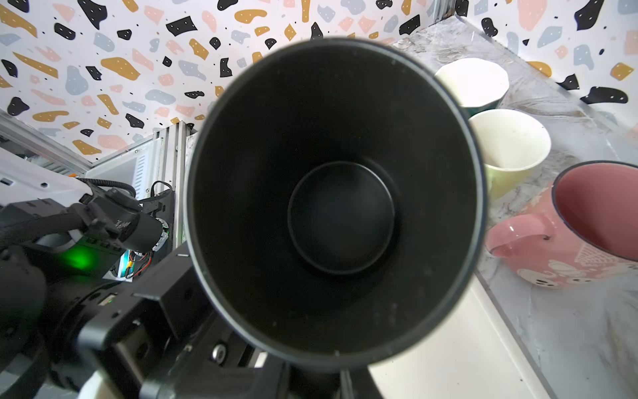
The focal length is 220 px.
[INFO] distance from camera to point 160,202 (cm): 46.3
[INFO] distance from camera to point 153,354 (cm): 10.0
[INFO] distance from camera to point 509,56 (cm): 43.5
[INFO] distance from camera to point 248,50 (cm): 52.6
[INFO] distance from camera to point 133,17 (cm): 43.3
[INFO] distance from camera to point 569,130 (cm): 34.0
